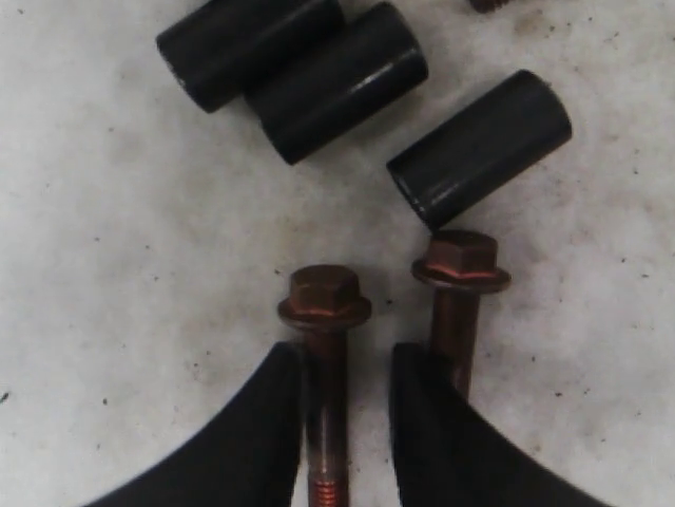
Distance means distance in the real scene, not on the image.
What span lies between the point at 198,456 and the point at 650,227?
10.5 cm

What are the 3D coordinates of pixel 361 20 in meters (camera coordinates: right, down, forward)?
(0.004, -0.040, 0.100)

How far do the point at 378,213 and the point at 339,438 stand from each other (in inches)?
2.00

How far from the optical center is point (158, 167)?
0.115 m

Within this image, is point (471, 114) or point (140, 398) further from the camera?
point (140, 398)

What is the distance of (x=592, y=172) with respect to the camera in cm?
11.6

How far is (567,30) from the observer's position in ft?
0.364

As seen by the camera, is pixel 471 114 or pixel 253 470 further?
pixel 471 114

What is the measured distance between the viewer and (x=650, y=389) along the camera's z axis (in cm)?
12.4

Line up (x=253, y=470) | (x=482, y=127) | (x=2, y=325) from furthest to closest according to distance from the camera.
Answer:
(x=2, y=325) > (x=482, y=127) > (x=253, y=470)

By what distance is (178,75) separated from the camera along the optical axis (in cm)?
9.7

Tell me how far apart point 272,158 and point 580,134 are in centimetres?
6.8

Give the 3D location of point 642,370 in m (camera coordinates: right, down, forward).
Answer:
(0.072, 0.033, 0.124)

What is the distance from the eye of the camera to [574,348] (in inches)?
4.82

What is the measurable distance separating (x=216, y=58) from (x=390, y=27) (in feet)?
0.108

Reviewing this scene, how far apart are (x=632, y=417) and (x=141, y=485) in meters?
0.113

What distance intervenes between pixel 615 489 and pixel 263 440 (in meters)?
0.101

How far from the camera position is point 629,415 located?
0.125 metres

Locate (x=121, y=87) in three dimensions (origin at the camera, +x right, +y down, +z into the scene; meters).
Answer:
(-0.046, -0.031, 0.113)

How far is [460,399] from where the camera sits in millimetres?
89

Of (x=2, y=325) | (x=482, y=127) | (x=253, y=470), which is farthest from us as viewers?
(x=2, y=325)

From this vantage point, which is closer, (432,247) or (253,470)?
(253,470)

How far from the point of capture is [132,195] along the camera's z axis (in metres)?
0.116
